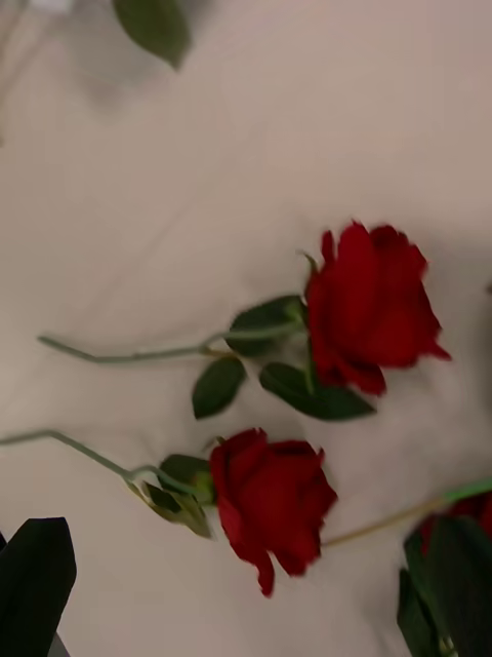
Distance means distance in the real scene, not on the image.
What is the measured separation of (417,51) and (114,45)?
0.712 feet

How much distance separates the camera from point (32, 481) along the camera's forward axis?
0.366 meters

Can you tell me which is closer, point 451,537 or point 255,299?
point 451,537

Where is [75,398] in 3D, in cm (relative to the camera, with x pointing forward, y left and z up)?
(33.8, 13.9, -5.8)

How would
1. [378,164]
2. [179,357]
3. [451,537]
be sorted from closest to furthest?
[451,537], [378,164], [179,357]

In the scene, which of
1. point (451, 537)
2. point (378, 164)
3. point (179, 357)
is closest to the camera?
point (451, 537)

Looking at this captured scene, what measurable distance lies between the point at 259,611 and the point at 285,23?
1.307ft

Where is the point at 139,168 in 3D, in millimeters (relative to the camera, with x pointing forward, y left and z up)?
(299, 75, 120)

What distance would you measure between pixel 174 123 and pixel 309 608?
1.150 ft

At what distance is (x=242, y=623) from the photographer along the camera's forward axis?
0.294 metres

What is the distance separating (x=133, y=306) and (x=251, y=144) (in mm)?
144

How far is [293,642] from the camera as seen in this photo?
27.9 centimetres

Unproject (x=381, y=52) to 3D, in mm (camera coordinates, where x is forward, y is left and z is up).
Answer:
(232, -82, 161)

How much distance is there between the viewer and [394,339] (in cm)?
18.3

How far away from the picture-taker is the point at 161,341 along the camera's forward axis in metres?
0.302

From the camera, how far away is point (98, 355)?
326 mm

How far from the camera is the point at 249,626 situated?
0.957ft

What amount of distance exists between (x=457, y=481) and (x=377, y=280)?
14.1cm

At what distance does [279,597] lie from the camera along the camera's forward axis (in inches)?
11.07

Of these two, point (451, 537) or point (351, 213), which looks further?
point (351, 213)

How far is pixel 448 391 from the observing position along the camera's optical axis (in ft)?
0.762

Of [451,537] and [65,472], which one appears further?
[65,472]

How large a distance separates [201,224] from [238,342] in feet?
0.288
